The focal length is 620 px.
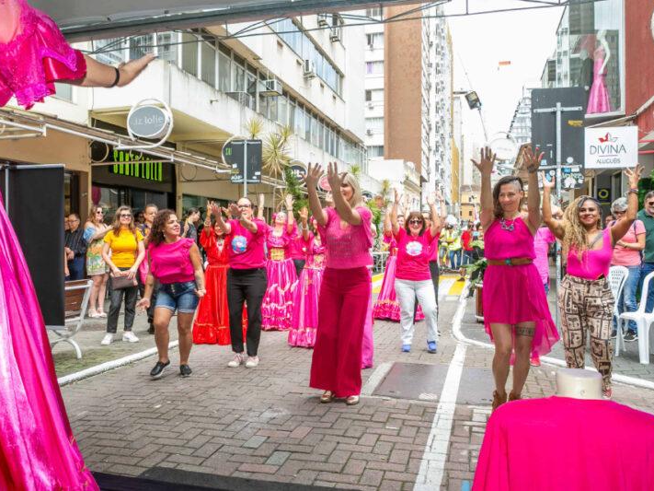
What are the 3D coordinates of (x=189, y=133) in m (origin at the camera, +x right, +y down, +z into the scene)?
(-4.40, -3.58, 19.60)

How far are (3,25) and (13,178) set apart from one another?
305 centimetres

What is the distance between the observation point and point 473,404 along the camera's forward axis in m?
5.64

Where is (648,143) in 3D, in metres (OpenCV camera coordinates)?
(8.46, -2.69, 16.29)

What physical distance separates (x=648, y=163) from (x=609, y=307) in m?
13.8

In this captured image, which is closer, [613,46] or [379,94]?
[613,46]

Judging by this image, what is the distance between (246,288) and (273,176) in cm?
1683

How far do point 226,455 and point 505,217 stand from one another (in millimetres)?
2928

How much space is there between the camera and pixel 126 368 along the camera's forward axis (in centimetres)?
734

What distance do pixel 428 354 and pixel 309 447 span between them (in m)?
4.18

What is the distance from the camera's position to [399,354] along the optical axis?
8321 mm

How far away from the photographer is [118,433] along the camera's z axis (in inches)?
186

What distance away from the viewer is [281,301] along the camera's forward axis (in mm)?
10541

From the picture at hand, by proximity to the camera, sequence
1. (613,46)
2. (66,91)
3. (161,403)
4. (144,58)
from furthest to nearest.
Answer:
(613,46) → (66,91) → (161,403) → (144,58)

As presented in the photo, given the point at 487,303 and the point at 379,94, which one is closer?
the point at 487,303

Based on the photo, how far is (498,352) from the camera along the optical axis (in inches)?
199

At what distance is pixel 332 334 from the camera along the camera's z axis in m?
5.67

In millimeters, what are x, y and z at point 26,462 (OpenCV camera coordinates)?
(-1080, 780, 2202)

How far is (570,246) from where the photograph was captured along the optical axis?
585 cm

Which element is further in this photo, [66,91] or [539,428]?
[66,91]

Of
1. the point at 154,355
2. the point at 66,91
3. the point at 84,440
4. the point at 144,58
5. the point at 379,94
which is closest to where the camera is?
the point at 144,58

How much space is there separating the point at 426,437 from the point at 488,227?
1.80 metres

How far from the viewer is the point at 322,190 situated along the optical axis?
2358 cm
